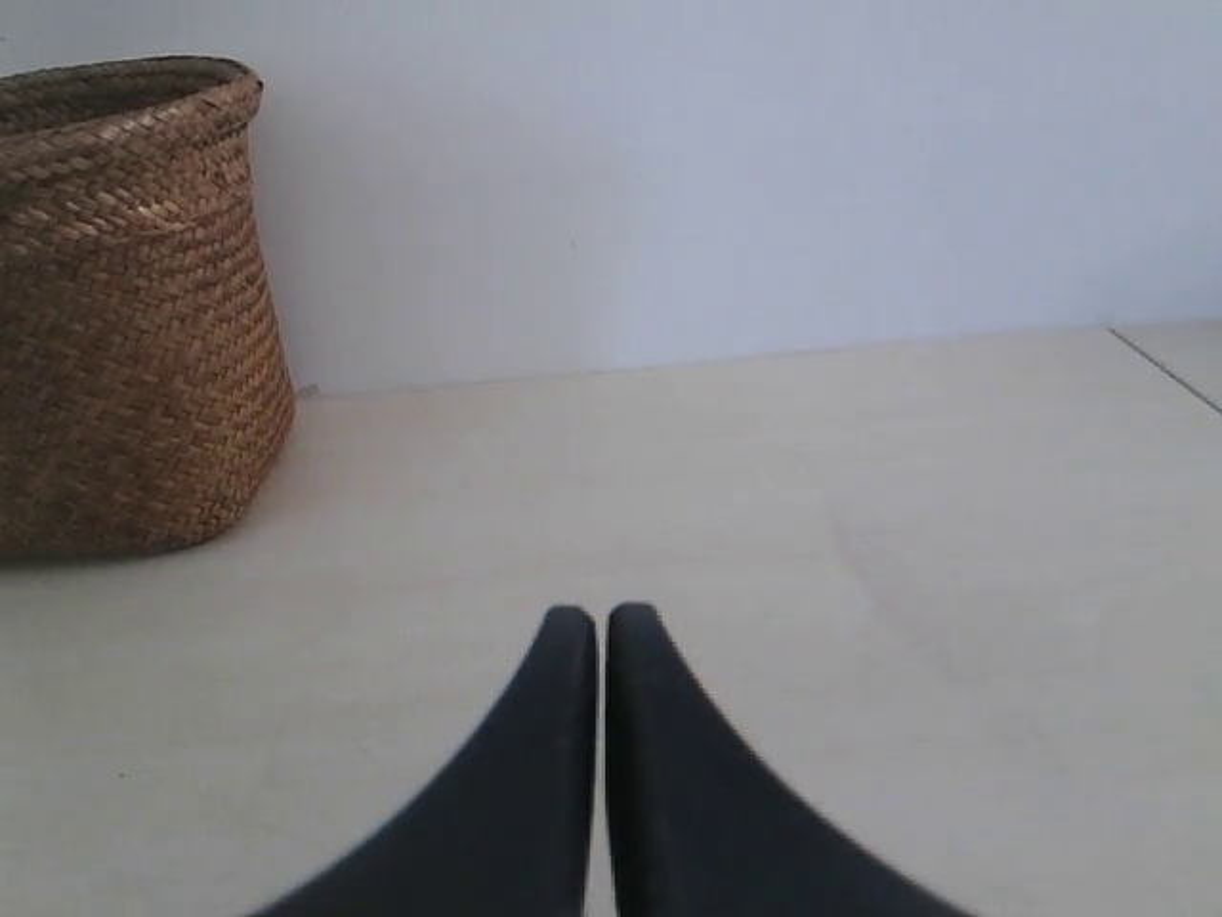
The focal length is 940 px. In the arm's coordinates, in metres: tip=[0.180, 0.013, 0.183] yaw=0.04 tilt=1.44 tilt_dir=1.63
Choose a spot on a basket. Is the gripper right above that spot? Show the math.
Basket: at (146, 390)
Where the gripper would land: below the picture
Offset right in the picture ≈ -0.245 m
Offset up in the picture ≈ 0.342 m
Picture right, in the arm's axes = (cos(yaw), sin(yaw)) = (cos(0.04), sin(0.04)) = (0.999, 0.040)
Picture up, in the arm's axes = (-sin(yaw), cos(yaw)) = (-0.040, 0.999)
Move = offset right * picture right + offset up * picture up = -0.245 * (0.999, 0.040) + 0.342 * (-0.040, 0.999) = (-0.258, 0.332) m
Target = tip + move = (0.180, 0.013) + (-0.258, 0.332) = (-0.078, 0.345) m
Length of the move = sqrt((-0.258)^2 + 0.332^2) = 0.420 m
Lined up (within 0.02 m)? 0.420 >= 0.02, so no
